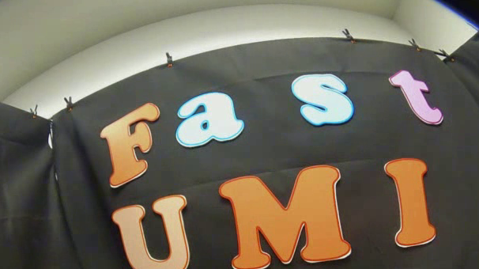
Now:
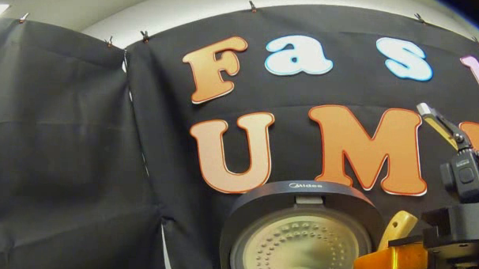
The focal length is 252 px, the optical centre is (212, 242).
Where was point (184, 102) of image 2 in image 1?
[104, 185]
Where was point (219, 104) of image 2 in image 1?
[135, 186]
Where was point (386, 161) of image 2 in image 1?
[303, 229]
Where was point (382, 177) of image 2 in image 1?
[300, 247]
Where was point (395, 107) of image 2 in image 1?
[310, 165]
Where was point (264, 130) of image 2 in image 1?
[178, 214]
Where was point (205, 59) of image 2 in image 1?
[120, 134]
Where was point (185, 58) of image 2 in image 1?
[102, 133]
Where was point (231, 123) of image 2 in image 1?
[148, 208]
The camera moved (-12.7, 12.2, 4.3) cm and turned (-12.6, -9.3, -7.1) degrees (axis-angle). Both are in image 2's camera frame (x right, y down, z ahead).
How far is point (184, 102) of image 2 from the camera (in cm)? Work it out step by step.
In image 1: (104, 185)
Lens distortion: too large to triangulate
Estimated depth ≈ 85.5 cm
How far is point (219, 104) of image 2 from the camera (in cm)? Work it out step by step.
In image 1: (135, 186)
Lens distortion: too large to triangulate
Estimated depth ≈ 79.0 cm
